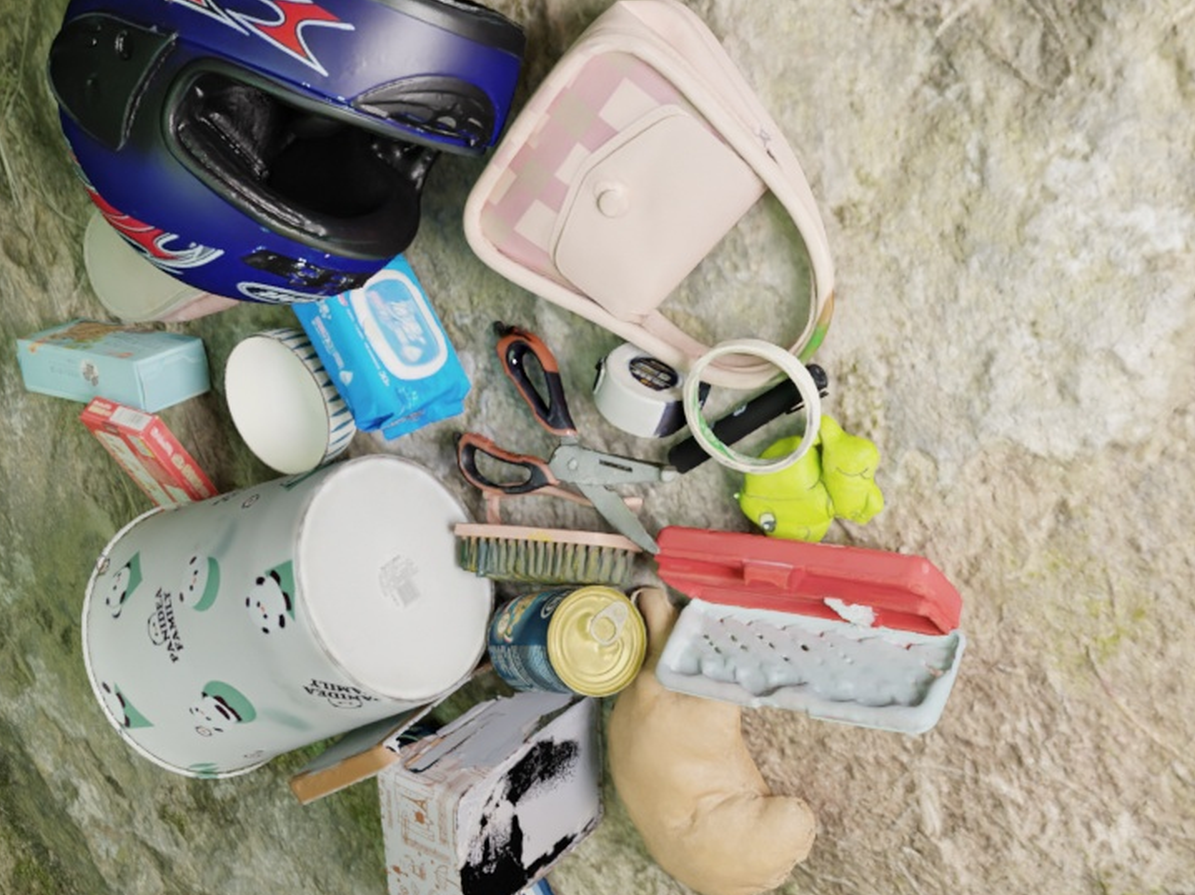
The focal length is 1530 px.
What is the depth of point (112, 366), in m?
1.312
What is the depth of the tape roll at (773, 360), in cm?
93.7
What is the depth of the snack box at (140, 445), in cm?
131.9
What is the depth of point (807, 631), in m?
0.917
